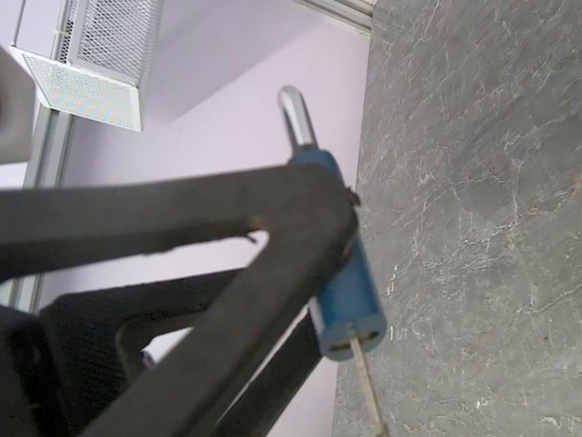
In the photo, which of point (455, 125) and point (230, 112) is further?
point (230, 112)

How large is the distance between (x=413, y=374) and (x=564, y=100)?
0.861ft

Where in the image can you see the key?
(367, 386)

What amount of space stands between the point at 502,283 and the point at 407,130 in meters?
0.25

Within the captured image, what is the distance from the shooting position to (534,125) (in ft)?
0.87

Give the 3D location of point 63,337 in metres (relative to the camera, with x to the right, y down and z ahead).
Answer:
(-0.053, 0.028, 0.118)

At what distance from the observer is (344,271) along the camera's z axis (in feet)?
0.27

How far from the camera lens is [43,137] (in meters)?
0.60

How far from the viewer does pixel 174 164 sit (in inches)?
25.28

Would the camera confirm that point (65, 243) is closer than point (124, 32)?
Yes

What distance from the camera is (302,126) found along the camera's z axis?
98 millimetres

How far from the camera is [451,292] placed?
1.098ft

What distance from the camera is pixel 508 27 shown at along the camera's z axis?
0.32 metres

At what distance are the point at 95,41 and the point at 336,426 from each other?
1.640ft

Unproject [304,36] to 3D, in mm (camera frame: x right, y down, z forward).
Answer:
(30, -278, 710)

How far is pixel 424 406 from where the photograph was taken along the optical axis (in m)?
0.35

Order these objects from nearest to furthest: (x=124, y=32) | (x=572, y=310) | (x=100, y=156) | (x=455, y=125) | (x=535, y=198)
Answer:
(x=572, y=310)
(x=535, y=198)
(x=455, y=125)
(x=124, y=32)
(x=100, y=156)

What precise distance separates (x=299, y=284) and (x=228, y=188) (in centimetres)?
2.1
